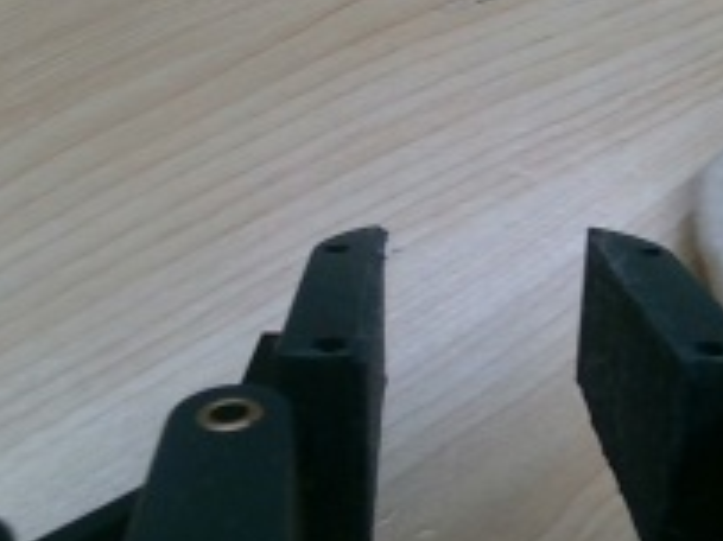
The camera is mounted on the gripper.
Which one is closer up, point (518, 396) or point (87, 129)? -> point (518, 396)
Which one is closer up, point (126, 478) or point (357, 80)? -> point (126, 478)
Which one is closer up, point (361, 371) or point (407, 186)? -> point (361, 371)
How far off is point (279, 5) from whoever took this picture? Give it in centimeters. -> 21.3 cm
